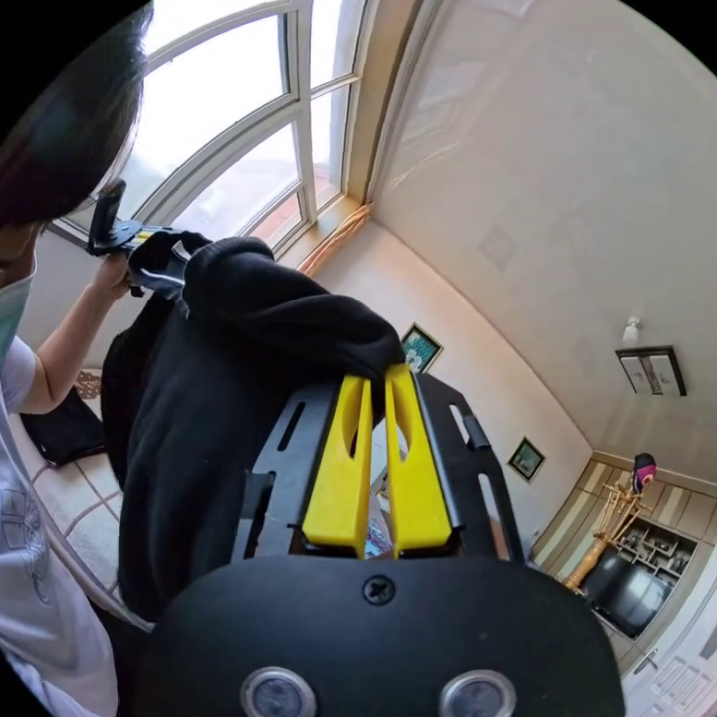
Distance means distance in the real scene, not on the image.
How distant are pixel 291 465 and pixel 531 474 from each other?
3.853 meters

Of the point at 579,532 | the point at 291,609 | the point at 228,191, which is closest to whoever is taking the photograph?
the point at 291,609

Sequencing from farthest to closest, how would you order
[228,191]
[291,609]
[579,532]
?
[579,532] > [228,191] > [291,609]

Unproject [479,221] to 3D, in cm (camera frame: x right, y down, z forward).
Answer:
(100.9, -122.7, 196.2)

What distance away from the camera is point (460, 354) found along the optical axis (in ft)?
9.393

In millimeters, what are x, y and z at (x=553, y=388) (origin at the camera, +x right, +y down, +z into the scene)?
(2585, 323, 2817)

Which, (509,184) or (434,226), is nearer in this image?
(509,184)

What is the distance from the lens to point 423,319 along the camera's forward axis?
113.12 inches

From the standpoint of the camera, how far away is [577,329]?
1955 mm

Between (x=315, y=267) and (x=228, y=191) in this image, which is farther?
(x=315, y=267)

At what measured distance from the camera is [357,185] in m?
2.404

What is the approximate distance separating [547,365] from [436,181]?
2401 millimetres

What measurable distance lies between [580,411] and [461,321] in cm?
209.5

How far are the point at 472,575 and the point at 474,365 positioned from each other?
3126 millimetres

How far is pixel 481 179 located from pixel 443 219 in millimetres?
641

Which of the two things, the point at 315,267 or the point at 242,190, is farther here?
the point at 315,267

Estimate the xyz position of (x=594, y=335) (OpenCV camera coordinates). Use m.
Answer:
(2.194, -0.313, 1.803)

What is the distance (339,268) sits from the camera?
283.8 centimetres

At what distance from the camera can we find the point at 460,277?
2733 mm

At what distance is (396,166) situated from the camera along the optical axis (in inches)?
79.83

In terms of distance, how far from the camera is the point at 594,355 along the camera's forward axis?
193.9cm

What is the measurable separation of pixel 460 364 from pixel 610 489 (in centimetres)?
297.8

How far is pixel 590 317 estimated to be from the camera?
1.741 m
